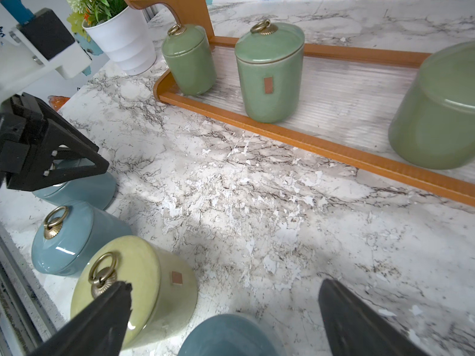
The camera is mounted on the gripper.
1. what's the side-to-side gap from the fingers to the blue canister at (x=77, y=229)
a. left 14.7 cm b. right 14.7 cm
a
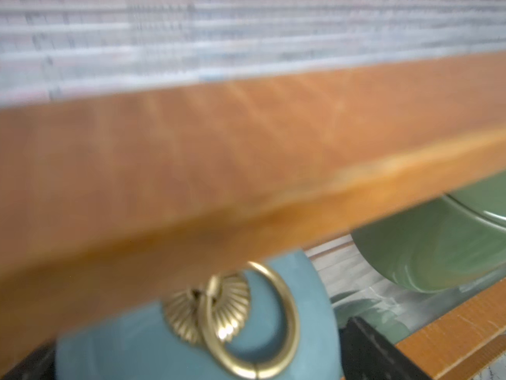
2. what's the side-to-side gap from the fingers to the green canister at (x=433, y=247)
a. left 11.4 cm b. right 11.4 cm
b
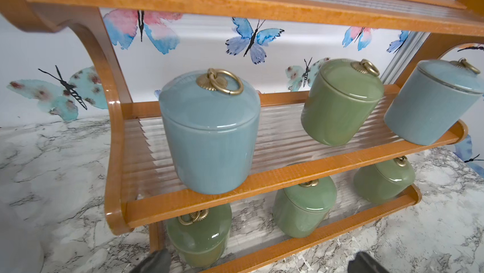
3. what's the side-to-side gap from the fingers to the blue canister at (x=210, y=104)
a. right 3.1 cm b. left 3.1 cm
b
